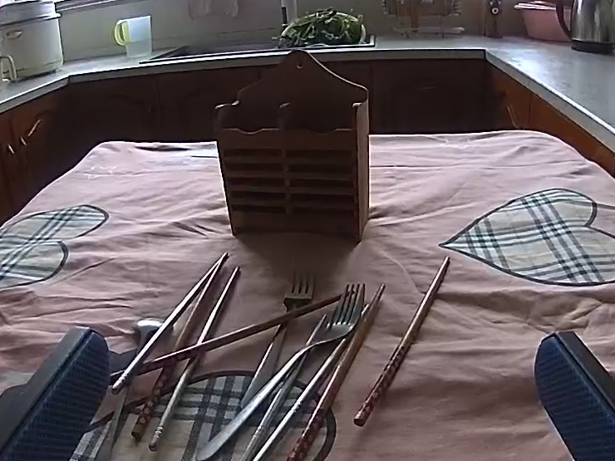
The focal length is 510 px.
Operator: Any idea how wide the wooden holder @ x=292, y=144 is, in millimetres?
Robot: 154mm
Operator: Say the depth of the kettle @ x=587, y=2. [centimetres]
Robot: 141.8cm
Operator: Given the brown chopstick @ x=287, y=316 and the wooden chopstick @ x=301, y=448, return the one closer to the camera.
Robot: The wooden chopstick
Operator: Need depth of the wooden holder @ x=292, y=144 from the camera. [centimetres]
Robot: 50.1cm
